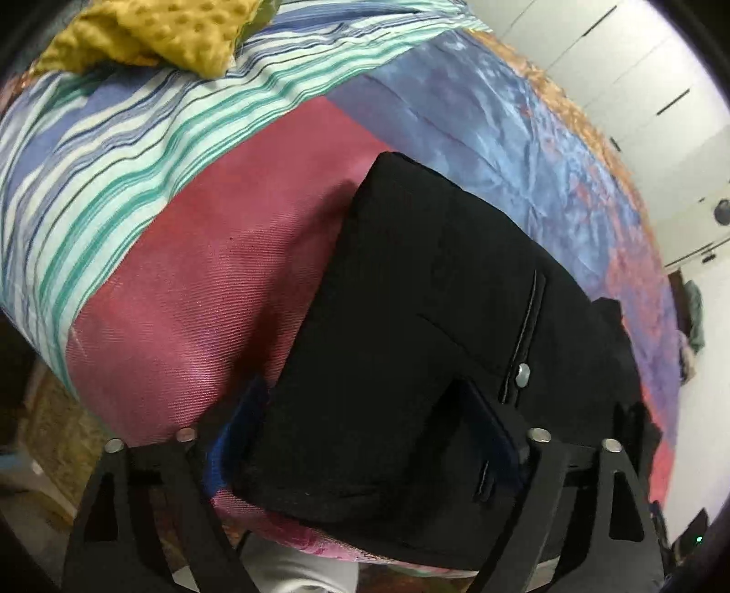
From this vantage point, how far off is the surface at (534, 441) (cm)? 6.3
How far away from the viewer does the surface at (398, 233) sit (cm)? 10.4
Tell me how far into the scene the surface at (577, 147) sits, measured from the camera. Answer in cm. 43.1
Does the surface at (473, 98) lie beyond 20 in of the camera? No.
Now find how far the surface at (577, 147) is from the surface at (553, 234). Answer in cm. 45.8
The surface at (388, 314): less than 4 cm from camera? No.
